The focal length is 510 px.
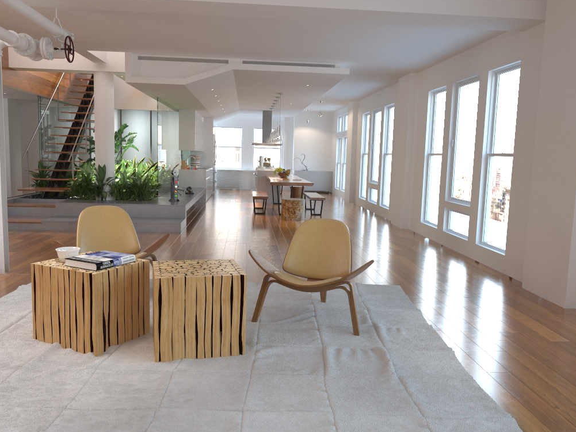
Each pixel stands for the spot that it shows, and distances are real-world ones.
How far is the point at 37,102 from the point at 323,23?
9.46 meters

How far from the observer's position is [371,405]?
2597 millimetres

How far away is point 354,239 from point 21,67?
20.5ft

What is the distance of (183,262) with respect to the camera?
135 inches

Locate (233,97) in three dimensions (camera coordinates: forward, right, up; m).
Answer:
(11.48, -1.23, 2.66)

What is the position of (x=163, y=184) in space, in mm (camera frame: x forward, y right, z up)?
(10401, -2543, 644)

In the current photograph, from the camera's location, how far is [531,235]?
4.96m

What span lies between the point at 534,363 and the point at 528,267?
202 centimetres

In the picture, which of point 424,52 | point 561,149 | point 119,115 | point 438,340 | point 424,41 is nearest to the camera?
point 438,340

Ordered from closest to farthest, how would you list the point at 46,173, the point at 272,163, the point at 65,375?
the point at 65,375 → the point at 46,173 → the point at 272,163

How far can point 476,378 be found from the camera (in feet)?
9.72

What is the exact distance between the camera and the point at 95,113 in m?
8.86

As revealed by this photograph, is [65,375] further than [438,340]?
No

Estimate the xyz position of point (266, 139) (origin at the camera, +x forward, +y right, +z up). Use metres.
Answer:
(15.17, -0.63, 2.27)

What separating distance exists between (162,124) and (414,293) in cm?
702

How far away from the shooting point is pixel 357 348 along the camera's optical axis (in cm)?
334

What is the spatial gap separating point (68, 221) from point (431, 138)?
19.2ft

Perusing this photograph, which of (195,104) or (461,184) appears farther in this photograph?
(195,104)

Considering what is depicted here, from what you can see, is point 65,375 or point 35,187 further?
point 35,187

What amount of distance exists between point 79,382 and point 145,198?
6546mm

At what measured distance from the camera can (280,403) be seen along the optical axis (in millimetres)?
2590

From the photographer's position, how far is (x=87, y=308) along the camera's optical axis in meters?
3.09

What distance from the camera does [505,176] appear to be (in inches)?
232
